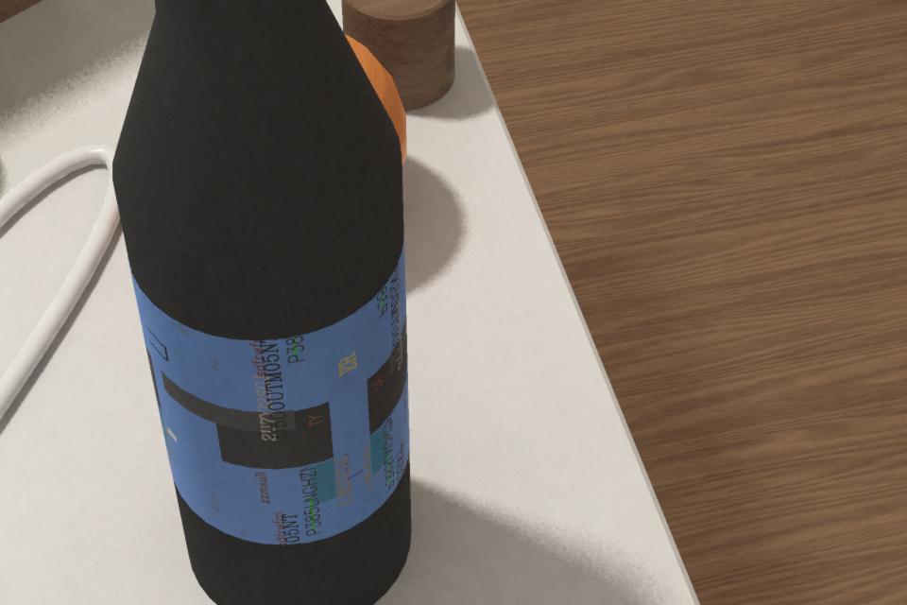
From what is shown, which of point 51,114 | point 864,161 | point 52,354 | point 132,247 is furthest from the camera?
point 864,161

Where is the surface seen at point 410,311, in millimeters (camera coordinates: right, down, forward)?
(-13, 3, 507)

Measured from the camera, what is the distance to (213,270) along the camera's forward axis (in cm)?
33.4

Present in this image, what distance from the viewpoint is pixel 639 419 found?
1.644 metres

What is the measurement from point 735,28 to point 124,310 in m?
1.632

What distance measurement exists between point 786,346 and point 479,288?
123.9cm

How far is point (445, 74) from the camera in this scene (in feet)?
1.852

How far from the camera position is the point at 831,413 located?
1.650 m

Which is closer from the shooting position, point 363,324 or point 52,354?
point 363,324

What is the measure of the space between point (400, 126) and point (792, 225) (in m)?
1.374

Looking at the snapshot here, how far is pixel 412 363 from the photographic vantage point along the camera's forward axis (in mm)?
494

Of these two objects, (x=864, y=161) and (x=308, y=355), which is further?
(x=864, y=161)

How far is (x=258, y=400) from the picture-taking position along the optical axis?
36.3cm

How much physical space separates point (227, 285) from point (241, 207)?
0.062 feet

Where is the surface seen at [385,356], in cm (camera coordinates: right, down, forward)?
(-1.5, 1.2, 37.5)

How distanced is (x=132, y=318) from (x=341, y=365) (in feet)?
0.526

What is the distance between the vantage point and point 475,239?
0.527 m

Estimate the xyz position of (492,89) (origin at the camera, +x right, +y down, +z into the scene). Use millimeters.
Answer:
(46, -248, 1967)

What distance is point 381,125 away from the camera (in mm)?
342

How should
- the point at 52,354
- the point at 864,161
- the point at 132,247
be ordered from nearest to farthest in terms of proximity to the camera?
1. the point at 132,247
2. the point at 52,354
3. the point at 864,161

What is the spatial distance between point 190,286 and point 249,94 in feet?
0.152

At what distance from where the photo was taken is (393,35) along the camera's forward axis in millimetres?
542
